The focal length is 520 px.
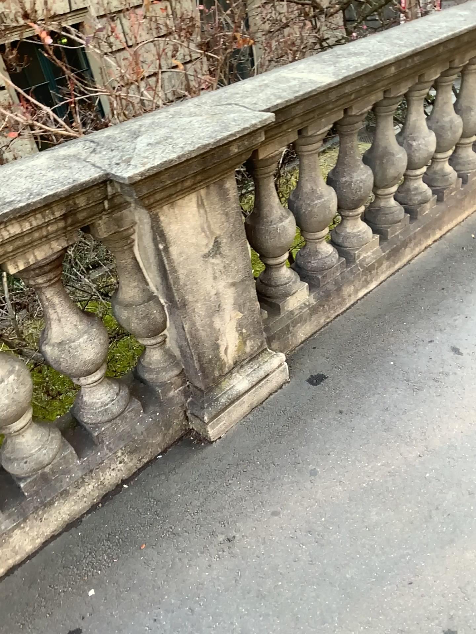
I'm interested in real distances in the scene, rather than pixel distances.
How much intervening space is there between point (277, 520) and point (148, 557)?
402mm

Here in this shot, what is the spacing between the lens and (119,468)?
69.5 inches

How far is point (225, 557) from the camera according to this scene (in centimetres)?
153

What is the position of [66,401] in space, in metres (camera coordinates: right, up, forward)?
(-0.58, -0.31, 1.78)

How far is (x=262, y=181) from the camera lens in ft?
6.18

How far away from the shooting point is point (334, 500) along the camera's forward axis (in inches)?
64.5

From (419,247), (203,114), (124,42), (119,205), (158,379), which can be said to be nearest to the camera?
(119,205)

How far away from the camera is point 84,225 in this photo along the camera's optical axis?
1.39 m

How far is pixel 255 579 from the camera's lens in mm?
1466

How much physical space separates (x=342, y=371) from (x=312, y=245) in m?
0.54

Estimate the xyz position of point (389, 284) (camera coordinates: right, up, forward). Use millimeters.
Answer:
(753, 126, 2586)

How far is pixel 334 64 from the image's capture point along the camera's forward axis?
1.93 meters

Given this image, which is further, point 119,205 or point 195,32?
point 195,32

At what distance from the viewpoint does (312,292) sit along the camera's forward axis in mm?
2266

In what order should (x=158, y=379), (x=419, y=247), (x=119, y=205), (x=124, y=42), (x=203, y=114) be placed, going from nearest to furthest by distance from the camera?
(x=119, y=205)
(x=203, y=114)
(x=158, y=379)
(x=124, y=42)
(x=419, y=247)

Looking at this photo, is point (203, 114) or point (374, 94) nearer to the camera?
point (203, 114)

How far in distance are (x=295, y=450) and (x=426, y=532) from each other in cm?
48

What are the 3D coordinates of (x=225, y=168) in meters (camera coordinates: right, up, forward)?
(-0.03, 0.42, 1.56)

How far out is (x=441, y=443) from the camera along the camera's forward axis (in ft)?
5.78

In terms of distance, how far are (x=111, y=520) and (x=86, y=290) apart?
0.92m

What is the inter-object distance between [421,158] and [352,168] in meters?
0.57

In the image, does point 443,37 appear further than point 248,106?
Yes

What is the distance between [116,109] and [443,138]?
1689 millimetres
